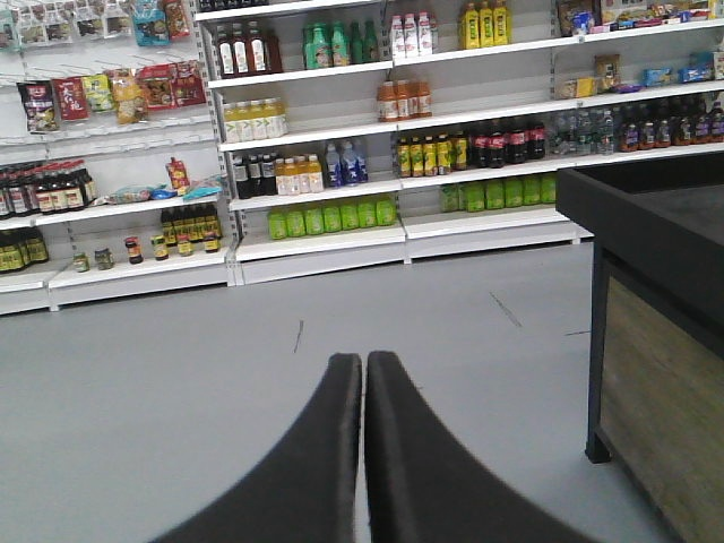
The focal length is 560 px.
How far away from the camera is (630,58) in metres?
2.997

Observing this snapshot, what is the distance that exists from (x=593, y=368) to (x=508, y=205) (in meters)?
1.809

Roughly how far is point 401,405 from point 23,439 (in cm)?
207.9

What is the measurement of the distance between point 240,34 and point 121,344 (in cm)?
148.3

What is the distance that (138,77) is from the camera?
2.867 metres

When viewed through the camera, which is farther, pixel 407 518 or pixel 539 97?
pixel 539 97

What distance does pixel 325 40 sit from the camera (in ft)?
8.637

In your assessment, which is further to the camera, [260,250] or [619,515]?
[260,250]

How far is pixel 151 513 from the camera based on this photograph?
1415 mm

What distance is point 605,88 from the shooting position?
2.903 metres

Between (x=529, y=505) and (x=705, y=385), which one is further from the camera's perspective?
(x=705, y=385)

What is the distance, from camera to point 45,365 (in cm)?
226.3

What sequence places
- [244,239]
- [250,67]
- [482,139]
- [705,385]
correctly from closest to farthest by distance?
[705,385] < [250,67] < [482,139] < [244,239]

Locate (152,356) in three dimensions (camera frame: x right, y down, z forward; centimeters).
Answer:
(-82.1, 40.3, 223.5)

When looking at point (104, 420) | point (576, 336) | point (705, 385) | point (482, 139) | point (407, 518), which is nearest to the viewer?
point (407, 518)

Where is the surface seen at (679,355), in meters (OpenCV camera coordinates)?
(0.560, 0.176, 0.986)

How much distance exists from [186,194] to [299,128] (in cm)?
69.6

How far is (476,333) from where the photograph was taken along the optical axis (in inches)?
83.29

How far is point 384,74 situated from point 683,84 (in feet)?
4.946

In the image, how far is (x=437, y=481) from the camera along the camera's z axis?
0.072 metres

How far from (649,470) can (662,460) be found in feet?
0.219

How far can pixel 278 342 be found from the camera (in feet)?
7.314

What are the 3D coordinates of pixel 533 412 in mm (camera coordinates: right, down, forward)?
(504, 455, 1628)
